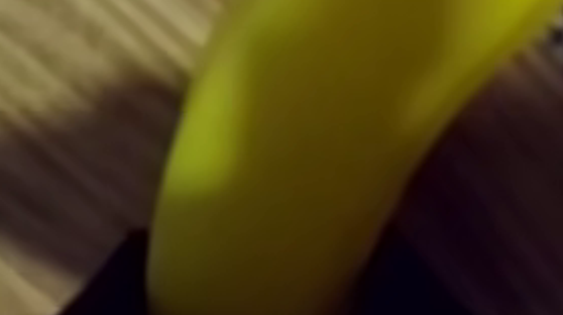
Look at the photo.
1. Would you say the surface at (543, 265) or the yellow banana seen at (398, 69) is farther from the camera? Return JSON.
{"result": "surface at (543, 265)"}
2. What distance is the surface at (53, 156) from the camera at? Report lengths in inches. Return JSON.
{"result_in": 5.8}
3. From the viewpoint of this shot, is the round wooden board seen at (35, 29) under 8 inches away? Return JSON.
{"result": true}
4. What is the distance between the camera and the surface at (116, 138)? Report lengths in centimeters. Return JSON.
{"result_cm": 14.2}
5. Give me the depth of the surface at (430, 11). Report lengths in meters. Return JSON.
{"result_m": 0.095}
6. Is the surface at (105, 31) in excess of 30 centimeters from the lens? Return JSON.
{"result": false}
